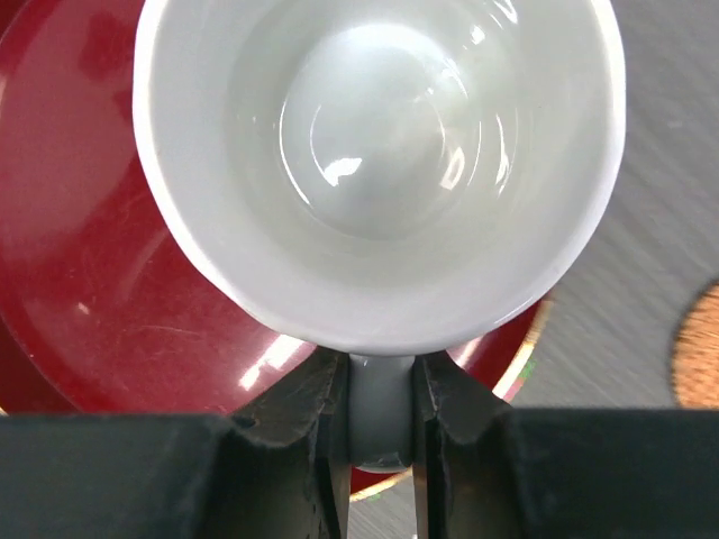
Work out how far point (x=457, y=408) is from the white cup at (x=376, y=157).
2.8 in
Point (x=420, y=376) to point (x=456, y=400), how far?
0.6 in
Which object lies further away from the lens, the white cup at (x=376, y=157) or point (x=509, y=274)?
the white cup at (x=376, y=157)
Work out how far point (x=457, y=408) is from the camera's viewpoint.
3.2 in
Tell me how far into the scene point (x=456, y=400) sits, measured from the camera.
3.3 in
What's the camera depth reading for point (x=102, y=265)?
10.1 in
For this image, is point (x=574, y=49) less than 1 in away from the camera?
no
